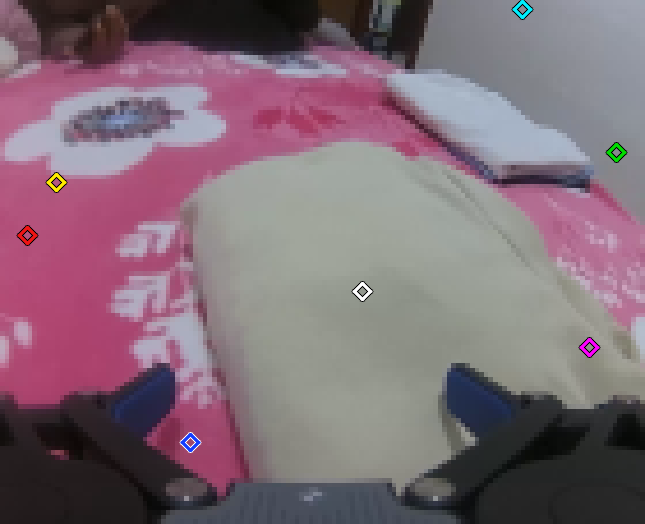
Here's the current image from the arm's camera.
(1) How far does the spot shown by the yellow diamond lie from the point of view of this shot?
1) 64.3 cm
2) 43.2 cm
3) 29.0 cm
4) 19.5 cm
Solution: 3
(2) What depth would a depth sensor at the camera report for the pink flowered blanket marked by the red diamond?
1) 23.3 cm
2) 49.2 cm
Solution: 1
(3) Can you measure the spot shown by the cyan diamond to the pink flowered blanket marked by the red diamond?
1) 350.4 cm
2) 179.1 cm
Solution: 2
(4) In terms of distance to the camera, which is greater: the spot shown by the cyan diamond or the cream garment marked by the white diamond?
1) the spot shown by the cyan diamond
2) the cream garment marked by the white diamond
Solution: 1
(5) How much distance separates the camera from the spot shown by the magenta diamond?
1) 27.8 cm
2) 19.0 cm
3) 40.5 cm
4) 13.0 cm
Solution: 2
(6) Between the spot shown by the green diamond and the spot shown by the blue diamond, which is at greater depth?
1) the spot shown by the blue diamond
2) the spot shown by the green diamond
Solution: 2
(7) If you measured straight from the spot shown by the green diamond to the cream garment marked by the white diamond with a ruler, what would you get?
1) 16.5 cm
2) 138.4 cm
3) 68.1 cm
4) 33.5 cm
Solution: 2
